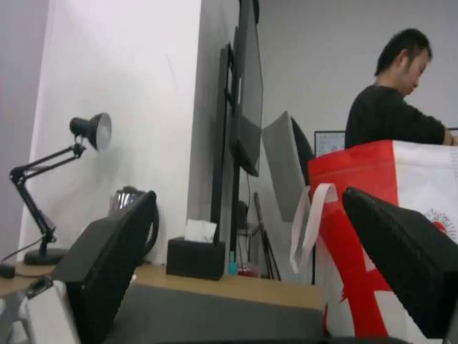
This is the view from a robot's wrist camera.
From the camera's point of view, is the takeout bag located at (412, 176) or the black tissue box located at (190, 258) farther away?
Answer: The black tissue box
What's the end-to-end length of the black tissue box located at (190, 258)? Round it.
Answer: 21 cm
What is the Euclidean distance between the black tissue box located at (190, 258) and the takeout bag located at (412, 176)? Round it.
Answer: 70 cm
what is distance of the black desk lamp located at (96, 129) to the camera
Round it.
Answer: 84 cm
